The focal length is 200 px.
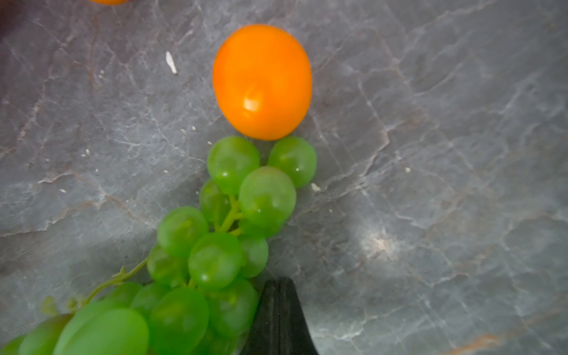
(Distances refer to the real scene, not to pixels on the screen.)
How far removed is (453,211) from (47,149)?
0.20 meters

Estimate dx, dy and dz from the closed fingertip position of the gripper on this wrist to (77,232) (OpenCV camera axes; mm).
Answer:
(-111, -21, 16)

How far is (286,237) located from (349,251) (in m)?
0.03

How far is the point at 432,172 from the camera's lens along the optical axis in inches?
3.14

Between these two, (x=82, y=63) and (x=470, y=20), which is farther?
(x=82, y=63)

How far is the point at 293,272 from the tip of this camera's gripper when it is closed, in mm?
11

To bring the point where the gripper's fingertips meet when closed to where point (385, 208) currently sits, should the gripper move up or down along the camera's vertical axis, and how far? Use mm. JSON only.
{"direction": "up", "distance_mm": 38}

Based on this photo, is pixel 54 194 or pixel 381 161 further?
pixel 54 194

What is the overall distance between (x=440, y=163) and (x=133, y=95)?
0.14 metres

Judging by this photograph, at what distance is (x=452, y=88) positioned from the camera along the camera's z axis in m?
0.07

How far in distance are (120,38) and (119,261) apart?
0.10 m

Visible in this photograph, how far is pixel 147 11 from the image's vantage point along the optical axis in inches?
3.40

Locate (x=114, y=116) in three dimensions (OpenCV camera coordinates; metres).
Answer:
(-0.079, -0.027, 0.097)

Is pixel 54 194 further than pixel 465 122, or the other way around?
pixel 54 194

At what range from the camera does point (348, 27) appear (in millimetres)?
76

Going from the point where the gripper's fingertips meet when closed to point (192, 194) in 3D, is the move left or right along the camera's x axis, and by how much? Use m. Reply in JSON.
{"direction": "left", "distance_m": 0.041}

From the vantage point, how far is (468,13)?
2.76 inches

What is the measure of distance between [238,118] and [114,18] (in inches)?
3.16

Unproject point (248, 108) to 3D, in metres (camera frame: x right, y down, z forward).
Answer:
(-0.009, -0.020, 0.063)

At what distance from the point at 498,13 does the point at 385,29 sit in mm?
36

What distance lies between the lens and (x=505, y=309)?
84 millimetres

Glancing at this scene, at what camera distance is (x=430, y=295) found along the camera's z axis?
0.09 m

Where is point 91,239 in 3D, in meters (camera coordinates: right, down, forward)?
(-0.103, 0.033, 0.110)

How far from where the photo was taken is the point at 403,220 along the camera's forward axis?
84mm

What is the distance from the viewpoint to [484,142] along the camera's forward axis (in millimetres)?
76
